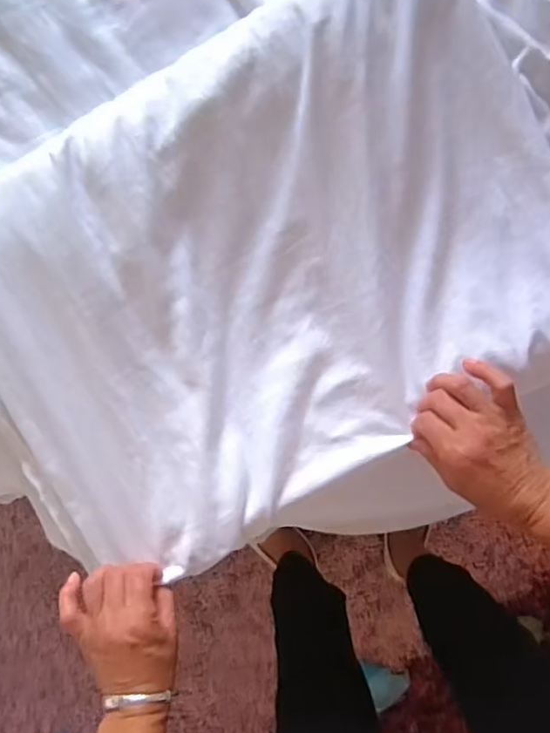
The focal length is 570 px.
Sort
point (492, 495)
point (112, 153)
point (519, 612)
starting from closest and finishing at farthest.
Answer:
point (492, 495) → point (112, 153) → point (519, 612)

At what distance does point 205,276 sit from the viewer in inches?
20.37

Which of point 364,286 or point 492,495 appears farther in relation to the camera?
point 364,286

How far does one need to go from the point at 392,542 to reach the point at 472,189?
2.406 ft

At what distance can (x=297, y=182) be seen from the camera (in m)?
0.506

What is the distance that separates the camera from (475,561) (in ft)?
3.615

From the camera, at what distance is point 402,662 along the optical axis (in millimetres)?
1118

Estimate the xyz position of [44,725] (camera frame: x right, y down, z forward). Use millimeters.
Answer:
(-451, 699, 1109)

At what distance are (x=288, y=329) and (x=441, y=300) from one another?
139 mm

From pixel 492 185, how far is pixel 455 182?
1.24 inches

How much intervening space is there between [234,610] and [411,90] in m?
0.974

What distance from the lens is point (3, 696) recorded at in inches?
43.62

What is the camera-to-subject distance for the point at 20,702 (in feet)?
3.639

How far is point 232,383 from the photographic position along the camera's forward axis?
52.8 centimetres

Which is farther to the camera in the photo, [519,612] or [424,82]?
[519,612]

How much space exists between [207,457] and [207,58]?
0.350m

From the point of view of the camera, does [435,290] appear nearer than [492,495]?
No

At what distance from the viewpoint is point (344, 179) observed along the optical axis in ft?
1.636

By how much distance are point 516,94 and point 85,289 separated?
413 millimetres

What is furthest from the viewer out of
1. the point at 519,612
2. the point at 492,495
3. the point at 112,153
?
the point at 519,612

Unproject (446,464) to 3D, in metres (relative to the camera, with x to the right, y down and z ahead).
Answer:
(0.136, 0.078, 0.457)

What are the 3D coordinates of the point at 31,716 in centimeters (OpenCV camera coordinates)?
(-47.6, 68.2, 111.0)

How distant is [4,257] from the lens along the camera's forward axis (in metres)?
0.499
